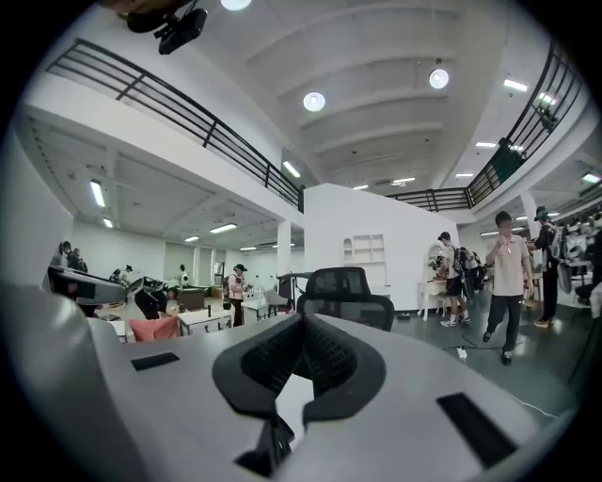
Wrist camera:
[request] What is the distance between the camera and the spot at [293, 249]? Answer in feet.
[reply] 19.0
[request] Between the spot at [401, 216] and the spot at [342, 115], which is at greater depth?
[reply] spot at [342, 115]
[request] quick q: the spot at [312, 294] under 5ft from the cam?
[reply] yes
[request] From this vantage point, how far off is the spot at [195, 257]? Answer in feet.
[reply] 19.0
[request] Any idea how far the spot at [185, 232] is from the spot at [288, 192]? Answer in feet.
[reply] 14.5
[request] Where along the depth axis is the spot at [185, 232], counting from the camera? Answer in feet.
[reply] 15.7
